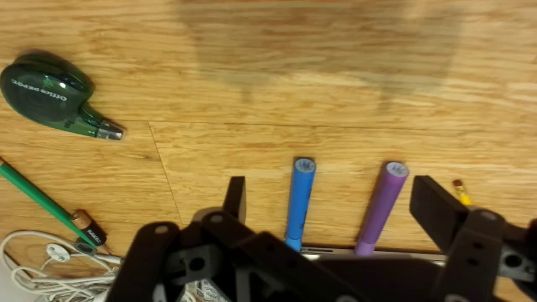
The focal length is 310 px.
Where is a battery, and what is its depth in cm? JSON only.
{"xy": [88, 228], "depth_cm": 33.4}
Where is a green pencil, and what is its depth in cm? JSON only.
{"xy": [37, 197], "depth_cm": 31.3}
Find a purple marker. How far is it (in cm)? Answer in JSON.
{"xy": [382, 208], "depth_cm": 25.9}
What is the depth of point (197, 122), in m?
0.24
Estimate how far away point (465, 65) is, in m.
0.19
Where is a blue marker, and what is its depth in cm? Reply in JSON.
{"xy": [300, 201], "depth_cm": 26.1}
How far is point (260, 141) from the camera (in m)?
0.24
